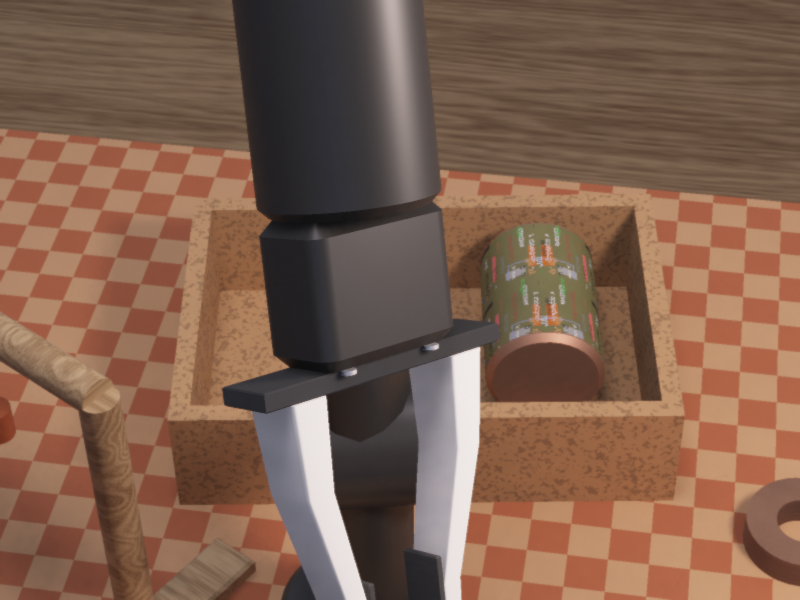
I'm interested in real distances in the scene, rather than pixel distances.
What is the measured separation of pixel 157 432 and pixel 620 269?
32.9cm

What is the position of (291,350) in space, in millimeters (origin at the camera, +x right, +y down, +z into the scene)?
(-32, 15, 554)

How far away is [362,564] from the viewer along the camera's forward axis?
967 mm

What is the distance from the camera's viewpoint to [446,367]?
585 millimetres

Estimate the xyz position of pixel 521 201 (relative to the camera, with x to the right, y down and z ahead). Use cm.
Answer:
(8.0, -6.5, 122.1)

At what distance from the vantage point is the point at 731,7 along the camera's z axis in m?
2.821

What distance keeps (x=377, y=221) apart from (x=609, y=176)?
2.005 metres

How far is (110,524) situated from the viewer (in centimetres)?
96.6

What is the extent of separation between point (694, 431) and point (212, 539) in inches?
12.17

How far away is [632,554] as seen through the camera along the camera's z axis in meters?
1.100

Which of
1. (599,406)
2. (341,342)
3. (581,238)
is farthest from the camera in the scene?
(581,238)

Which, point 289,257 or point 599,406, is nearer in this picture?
point 289,257

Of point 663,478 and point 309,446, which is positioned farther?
point 663,478

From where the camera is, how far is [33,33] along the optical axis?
2.794 m

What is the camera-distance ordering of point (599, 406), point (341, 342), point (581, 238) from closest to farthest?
point (341, 342), point (599, 406), point (581, 238)

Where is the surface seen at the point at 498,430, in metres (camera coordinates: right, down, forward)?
(0.058, 0.076, 1.087)

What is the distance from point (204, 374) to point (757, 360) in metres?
0.360

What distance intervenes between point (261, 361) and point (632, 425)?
0.867 ft

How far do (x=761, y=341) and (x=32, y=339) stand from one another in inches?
20.36

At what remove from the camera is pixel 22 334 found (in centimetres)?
93.4

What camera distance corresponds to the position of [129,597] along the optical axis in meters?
1.007

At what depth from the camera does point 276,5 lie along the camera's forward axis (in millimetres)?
527

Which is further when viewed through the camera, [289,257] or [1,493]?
[1,493]
